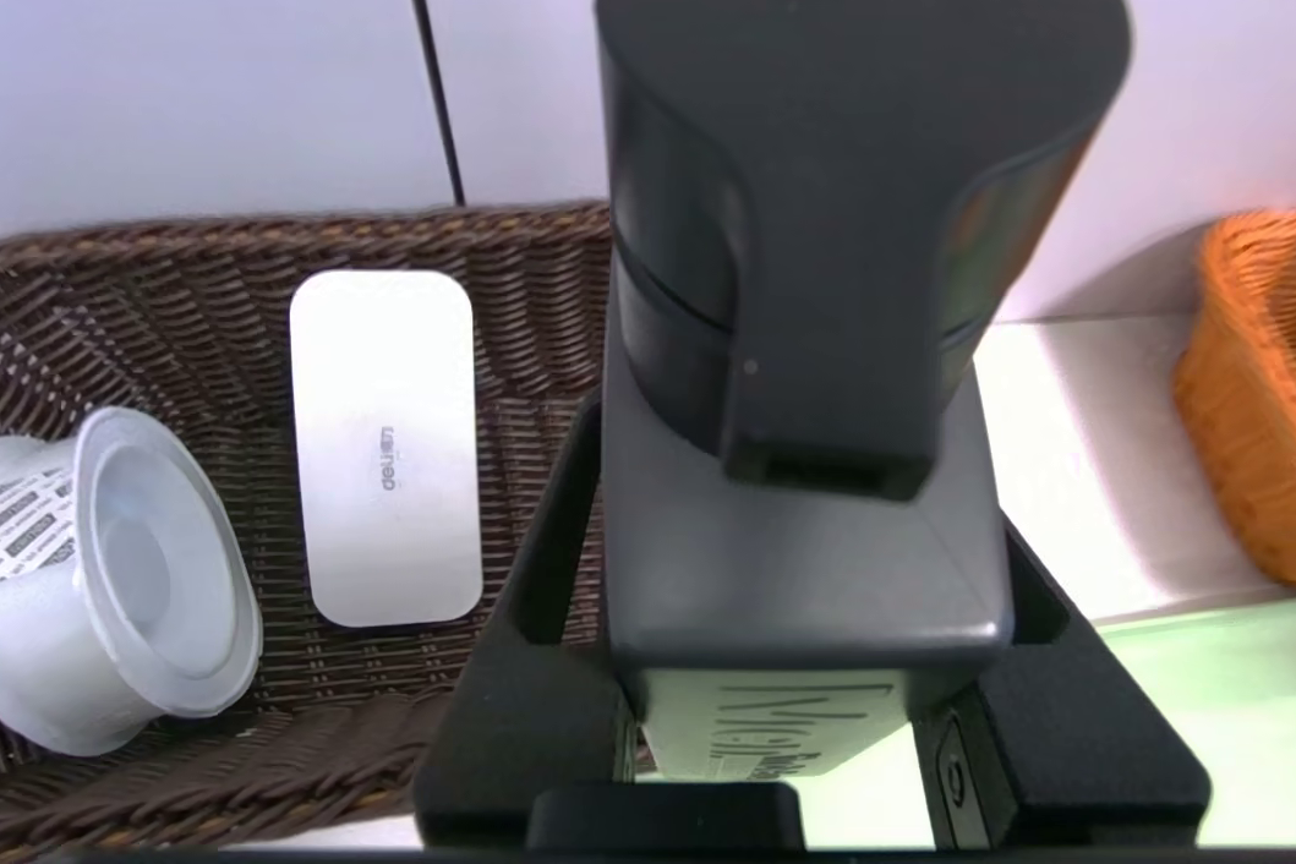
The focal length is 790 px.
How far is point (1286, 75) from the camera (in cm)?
30.1
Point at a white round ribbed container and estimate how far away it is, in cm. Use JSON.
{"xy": [88, 584], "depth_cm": 22.1}
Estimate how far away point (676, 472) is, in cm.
9.2
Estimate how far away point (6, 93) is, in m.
0.225
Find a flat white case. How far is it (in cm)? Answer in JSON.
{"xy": [387, 448], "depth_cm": 28.1}
